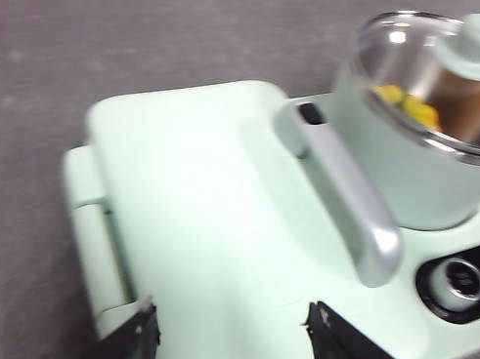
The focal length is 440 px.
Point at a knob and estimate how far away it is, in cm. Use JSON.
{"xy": [457, 283], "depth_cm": 31.2}
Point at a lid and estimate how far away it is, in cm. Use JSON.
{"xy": [469, 98], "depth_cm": 37.4}
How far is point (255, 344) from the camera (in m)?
0.246
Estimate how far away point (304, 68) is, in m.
0.548
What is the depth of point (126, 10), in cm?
55.4
